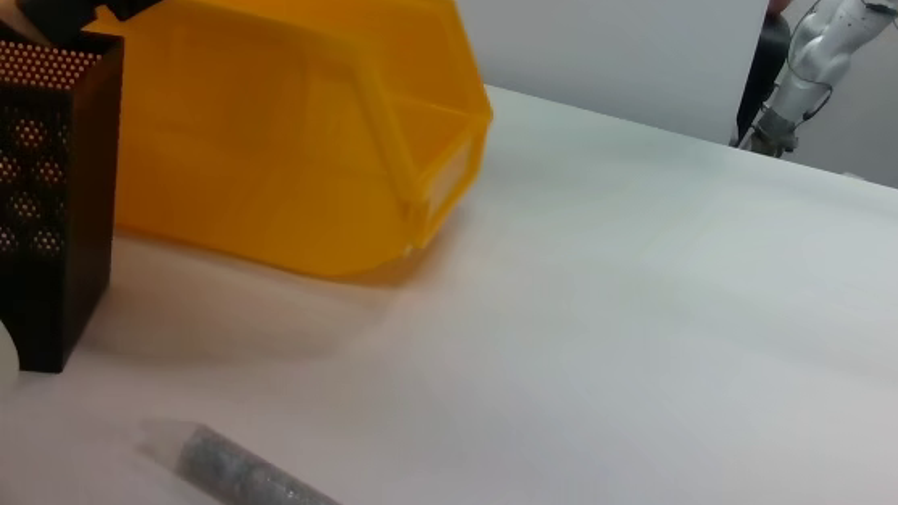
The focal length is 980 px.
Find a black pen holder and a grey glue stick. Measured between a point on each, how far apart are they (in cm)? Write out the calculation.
Black pen holder: pixel (50, 212), depth ≈ 33.8 cm
Grey glue stick: pixel (258, 484), depth ≈ 30.9 cm
Gap in the image plane ≈ 11.4 cm
Depth gap = 33.8 − 30.9 = 2.9 cm
Distance = √(gap in the image plane² + depth gap²) = √(11.4² + 2.9²) = 11.8 cm
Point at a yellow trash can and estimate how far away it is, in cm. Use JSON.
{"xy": [307, 129], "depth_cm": 42.8}
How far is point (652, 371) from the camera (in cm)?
44.3
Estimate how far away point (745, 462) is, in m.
0.391
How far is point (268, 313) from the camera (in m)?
0.426
